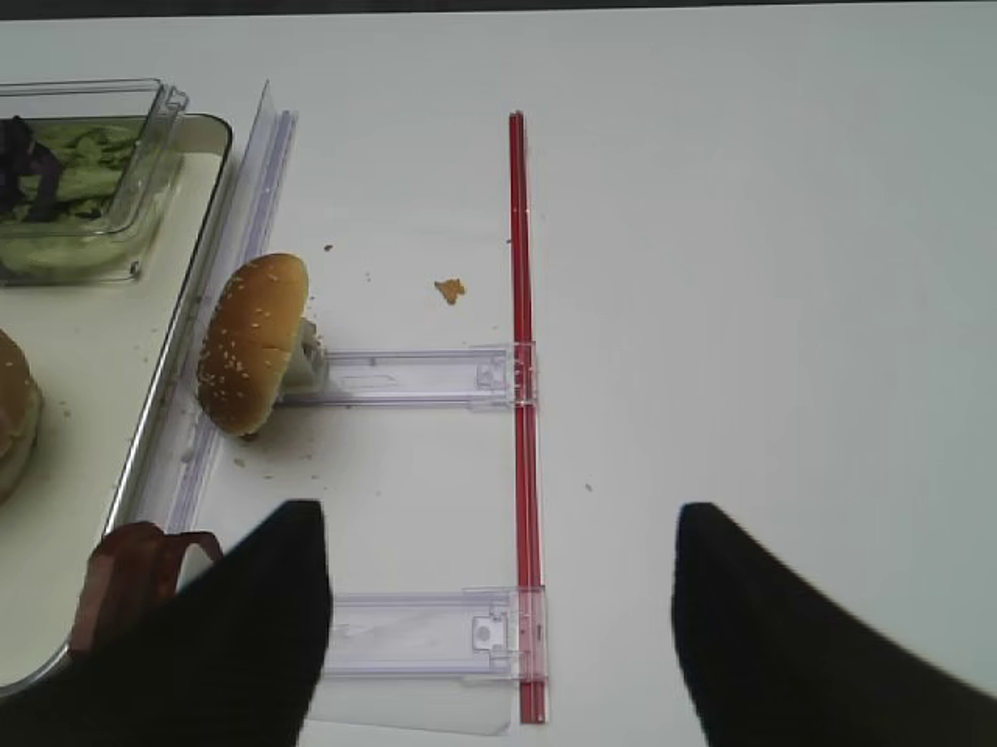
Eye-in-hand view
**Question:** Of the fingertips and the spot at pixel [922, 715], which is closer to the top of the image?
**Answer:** the fingertips

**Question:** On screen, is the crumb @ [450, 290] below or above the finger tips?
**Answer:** above

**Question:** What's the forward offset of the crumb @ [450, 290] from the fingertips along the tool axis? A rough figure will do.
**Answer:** 13 inches

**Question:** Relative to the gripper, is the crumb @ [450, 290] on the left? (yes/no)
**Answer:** yes

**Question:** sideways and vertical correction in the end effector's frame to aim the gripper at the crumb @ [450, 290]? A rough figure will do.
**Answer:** 1 inch to the left, then 2 inches down

